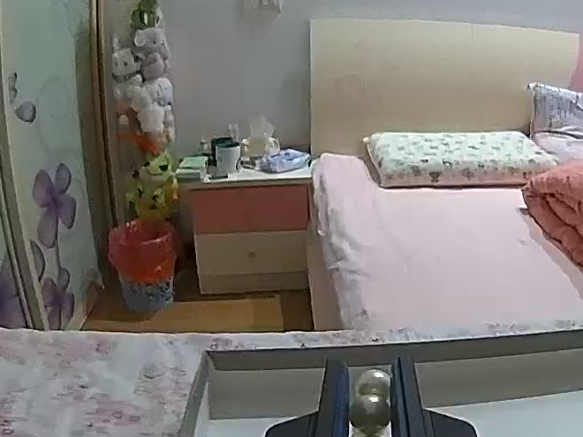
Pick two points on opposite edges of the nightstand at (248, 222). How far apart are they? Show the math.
Real size: about 47.1 cm
Edge pixels: (245, 169), (252, 292)
Apparent size = sqrt((252 - 245)^2 + (292 - 169)^2) = 123 px
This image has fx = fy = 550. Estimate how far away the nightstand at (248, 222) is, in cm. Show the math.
Distance = focal length * real size / apparent size = 550 * 47.1 / 123 = 210.6 cm
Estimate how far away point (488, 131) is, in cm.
223.5
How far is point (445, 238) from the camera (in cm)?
143.2
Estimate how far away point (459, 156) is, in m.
1.902
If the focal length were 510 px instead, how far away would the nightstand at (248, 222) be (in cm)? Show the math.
Distance = focal length * real size / apparent size = 510 * 47.1 / 123 = 195.3 cm
